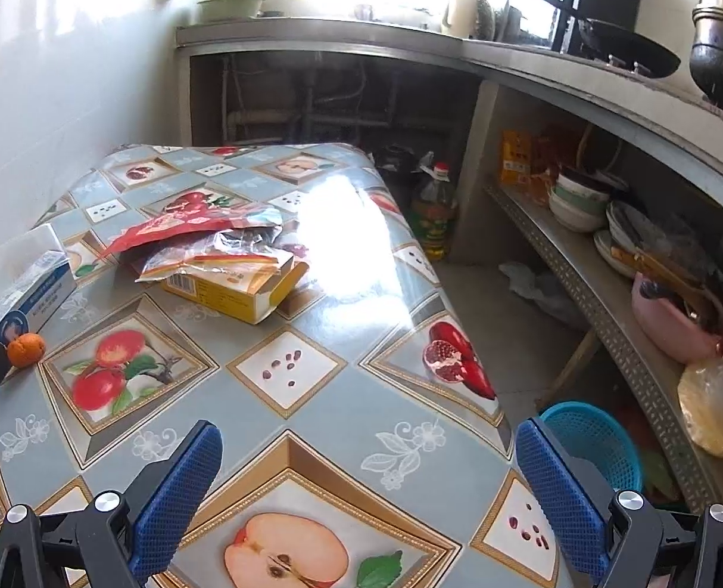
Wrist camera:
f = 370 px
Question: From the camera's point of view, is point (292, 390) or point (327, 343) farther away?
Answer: point (327, 343)

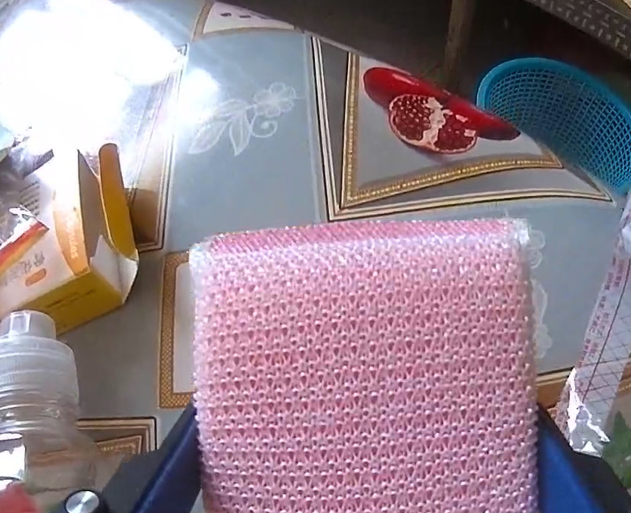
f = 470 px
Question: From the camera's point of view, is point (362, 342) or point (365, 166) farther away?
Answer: point (365, 166)

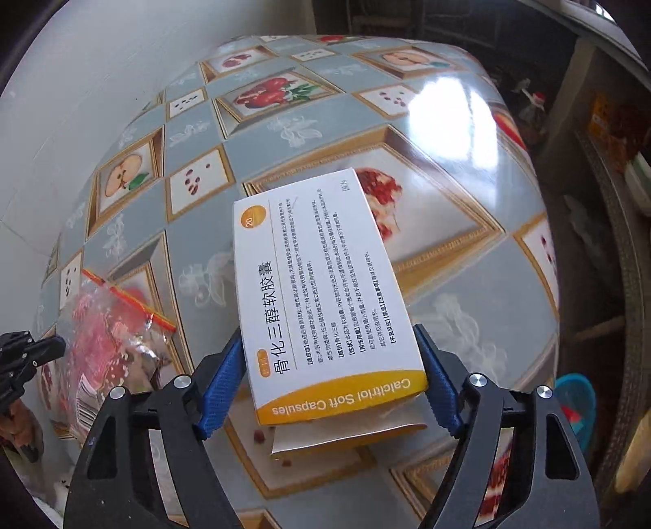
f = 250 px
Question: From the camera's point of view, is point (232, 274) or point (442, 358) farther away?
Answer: point (232, 274)

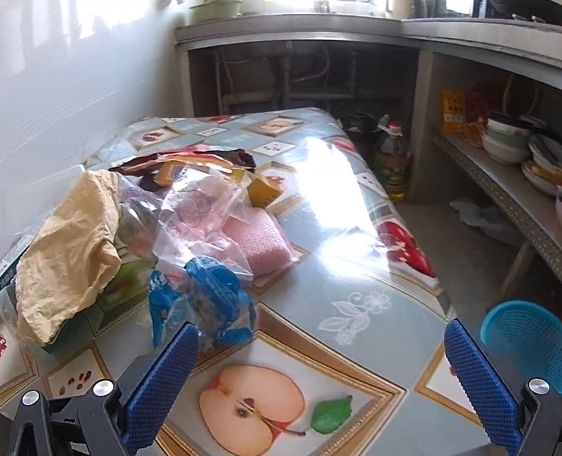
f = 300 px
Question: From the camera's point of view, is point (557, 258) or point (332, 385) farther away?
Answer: point (557, 258)

